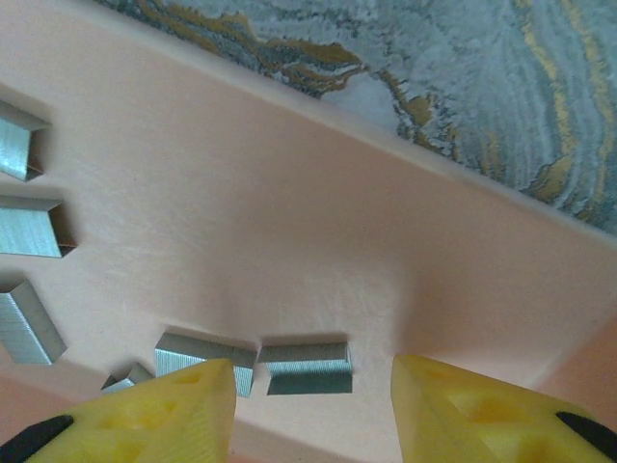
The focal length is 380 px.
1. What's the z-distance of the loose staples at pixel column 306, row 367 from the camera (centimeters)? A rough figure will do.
10 cm
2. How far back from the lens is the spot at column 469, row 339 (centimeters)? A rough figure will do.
10 cm
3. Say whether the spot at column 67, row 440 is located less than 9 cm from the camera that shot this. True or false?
true
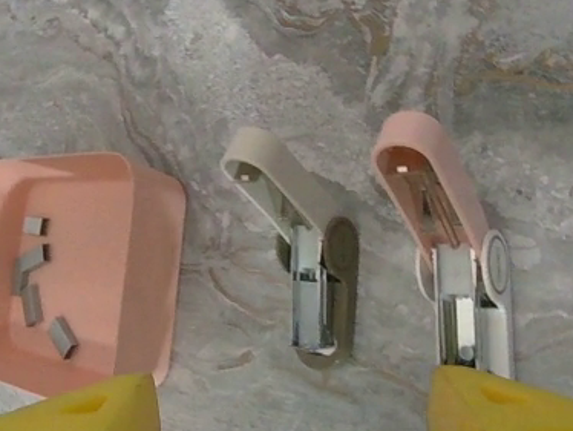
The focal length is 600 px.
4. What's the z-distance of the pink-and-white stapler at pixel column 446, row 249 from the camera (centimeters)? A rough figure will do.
22 cm
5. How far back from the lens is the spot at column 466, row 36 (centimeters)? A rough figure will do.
25 cm
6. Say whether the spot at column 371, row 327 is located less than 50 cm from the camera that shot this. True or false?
true
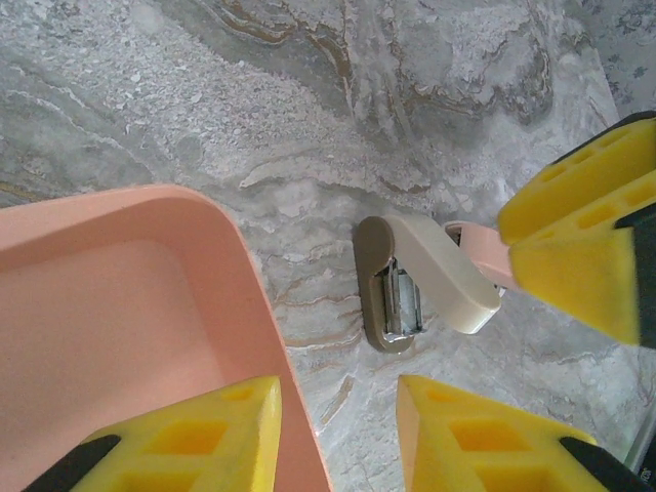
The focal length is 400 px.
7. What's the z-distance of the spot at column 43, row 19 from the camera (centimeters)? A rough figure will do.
14 cm
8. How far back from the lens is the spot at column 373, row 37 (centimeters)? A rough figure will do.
23 cm
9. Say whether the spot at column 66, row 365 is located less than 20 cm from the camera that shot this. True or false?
true
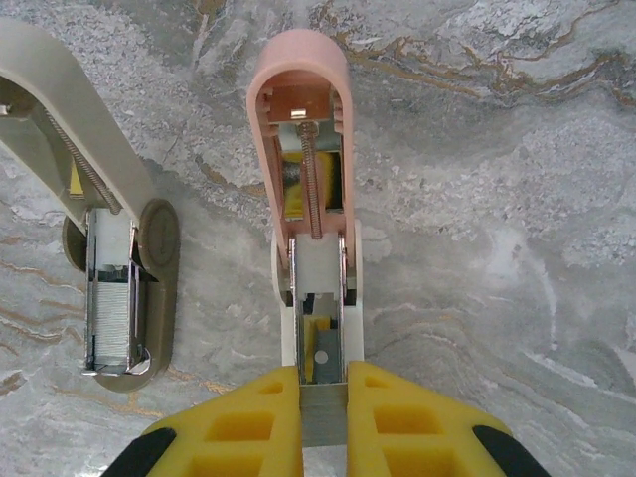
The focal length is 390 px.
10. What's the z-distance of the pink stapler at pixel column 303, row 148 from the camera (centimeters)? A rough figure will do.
8 cm
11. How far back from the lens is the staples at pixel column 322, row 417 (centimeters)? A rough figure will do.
10 cm
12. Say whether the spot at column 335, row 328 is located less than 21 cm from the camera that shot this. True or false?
true
